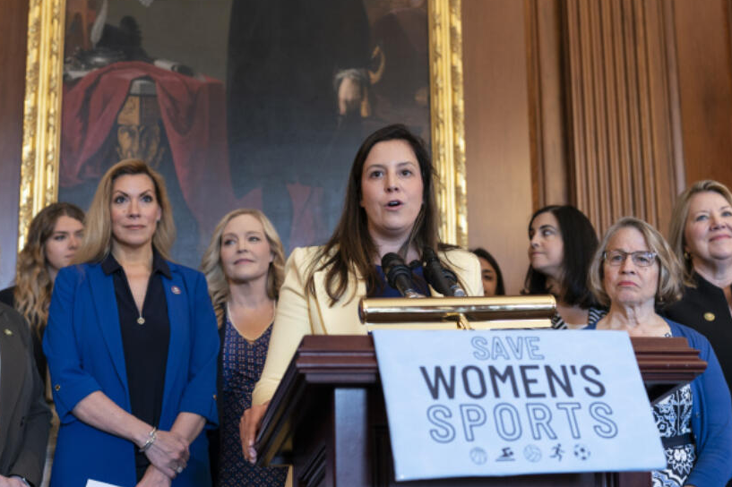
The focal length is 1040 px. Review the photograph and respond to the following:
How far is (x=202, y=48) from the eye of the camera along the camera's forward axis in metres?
5.39

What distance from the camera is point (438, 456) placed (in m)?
1.48

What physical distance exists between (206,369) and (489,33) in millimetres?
3059

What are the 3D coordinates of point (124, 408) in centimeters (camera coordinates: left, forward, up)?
(80, 348, -55)

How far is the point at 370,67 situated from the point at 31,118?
1.77m

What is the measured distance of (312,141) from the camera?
5.43 meters

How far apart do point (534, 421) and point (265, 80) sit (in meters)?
4.13

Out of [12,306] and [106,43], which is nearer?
[12,306]

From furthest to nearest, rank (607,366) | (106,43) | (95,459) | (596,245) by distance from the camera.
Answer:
(106,43)
(596,245)
(95,459)
(607,366)

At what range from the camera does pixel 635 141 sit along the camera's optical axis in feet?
19.4

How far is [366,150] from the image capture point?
2539mm

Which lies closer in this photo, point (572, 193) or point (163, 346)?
point (163, 346)

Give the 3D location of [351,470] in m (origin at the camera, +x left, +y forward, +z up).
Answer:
(0.02, 1.56, -0.34)

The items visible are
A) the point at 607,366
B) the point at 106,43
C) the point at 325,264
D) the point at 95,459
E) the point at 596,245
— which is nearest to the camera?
the point at 607,366

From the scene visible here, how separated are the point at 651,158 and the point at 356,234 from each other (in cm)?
386

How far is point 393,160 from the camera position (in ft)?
8.02

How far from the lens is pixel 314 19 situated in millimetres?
5562

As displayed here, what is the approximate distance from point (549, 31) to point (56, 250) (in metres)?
3.13

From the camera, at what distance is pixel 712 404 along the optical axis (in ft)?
9.67

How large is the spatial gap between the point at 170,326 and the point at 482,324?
185cm

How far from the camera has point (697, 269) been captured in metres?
3.79

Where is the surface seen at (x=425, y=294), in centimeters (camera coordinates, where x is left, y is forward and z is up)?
(-13, 229, -11)
